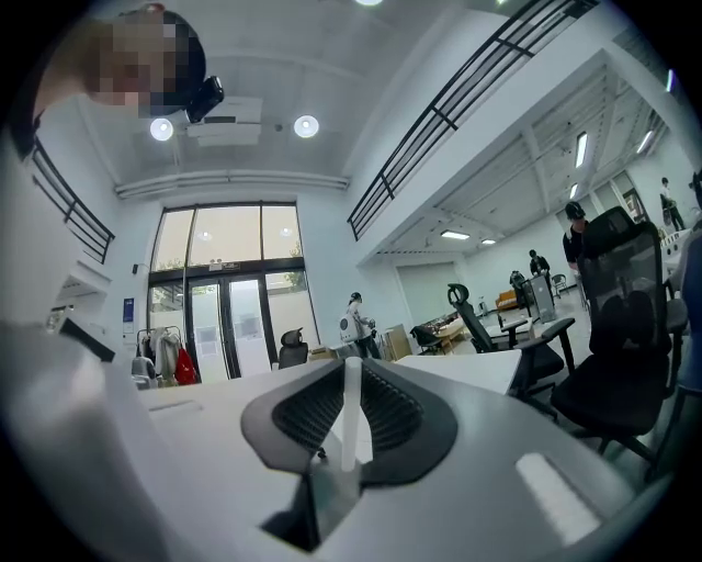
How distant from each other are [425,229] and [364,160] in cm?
216.8

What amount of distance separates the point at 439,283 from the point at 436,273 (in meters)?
0.327

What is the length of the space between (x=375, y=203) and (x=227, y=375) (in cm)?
446.0

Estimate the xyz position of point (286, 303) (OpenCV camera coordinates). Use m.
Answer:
(-1.370, 0.502, 3.303)

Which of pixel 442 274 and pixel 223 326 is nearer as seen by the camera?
pixel 223 326

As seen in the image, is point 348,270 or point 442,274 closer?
point 348,270

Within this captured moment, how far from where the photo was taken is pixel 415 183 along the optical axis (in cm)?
211.8

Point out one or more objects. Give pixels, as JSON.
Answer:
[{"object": "thin white straw", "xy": [351, 413]}]

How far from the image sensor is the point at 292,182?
3.754 meters

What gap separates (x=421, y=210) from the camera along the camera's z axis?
7.452 ft

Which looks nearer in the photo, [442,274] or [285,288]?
[285,288]

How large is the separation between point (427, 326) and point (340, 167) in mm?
4693

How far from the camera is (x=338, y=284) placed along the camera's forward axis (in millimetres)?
3633

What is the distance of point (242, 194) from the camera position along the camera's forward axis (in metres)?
3.388

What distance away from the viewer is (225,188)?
3090 millimetres

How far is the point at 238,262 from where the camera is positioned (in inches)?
121.93

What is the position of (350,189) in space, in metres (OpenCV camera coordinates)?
(-0.057, -2.465, 4.204)

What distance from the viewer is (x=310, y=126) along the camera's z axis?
2.612 m
